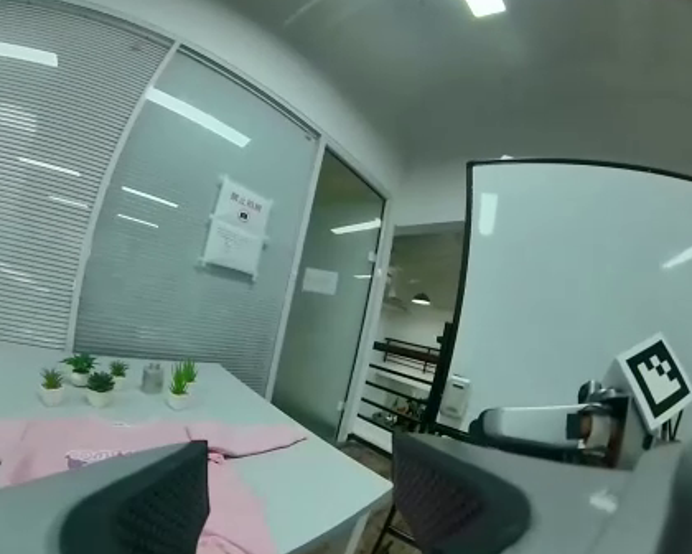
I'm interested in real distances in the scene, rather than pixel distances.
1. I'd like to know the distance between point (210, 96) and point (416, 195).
198.0 centimetres.
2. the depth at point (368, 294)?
231.5 centimetres.
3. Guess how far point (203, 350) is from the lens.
110.4 centimetres.
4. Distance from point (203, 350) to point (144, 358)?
30.5 centimetres.
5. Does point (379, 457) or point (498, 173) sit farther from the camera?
Point (379, 457).
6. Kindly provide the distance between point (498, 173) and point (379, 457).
221.1 centimetres.
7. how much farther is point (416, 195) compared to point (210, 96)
139.6 centimetres.
